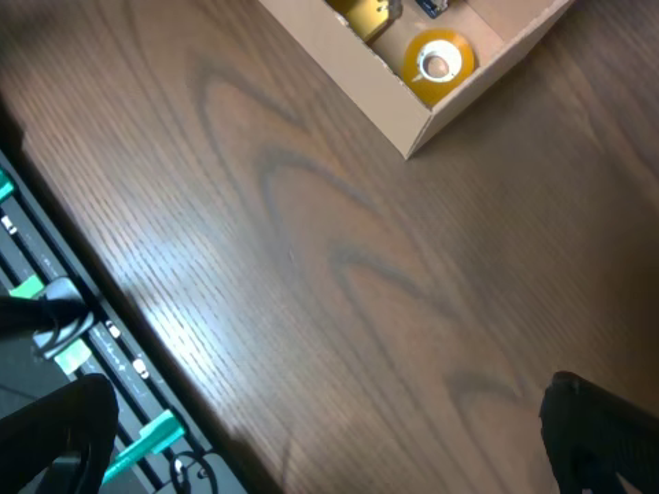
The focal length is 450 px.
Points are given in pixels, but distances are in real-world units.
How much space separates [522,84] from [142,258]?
346 millimetres

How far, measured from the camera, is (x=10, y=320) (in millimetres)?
274

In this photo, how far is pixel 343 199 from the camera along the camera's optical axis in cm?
36.5

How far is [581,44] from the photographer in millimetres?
373

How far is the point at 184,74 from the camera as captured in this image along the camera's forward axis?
37.4 centimetres

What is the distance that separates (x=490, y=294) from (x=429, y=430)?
0.118 meters

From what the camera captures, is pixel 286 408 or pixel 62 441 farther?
pixel 286 408

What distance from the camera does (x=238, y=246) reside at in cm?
36.2

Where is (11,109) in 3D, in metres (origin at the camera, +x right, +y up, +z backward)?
(-0.272, 0.118, -0.373)

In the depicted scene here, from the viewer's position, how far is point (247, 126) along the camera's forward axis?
14.56 inches

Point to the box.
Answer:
(464, 102)

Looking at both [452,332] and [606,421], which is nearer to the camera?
[606,421]

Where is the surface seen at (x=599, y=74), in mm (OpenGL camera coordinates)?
(225, 144, -371)

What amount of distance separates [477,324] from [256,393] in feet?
0.603

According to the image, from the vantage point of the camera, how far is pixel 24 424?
0.070m

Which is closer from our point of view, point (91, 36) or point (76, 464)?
point (76, 464)

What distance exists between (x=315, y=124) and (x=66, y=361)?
0.269 metres

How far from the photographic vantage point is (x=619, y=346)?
0.354 m
